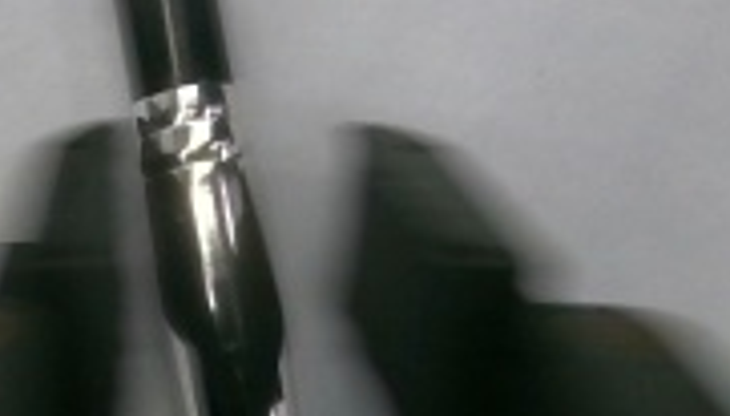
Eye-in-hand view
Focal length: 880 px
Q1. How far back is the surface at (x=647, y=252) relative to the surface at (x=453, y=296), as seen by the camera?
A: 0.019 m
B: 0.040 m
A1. B

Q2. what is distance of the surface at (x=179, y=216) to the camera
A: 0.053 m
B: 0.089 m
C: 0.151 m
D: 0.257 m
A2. B

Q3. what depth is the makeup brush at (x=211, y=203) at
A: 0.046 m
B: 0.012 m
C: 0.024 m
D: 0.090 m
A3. D

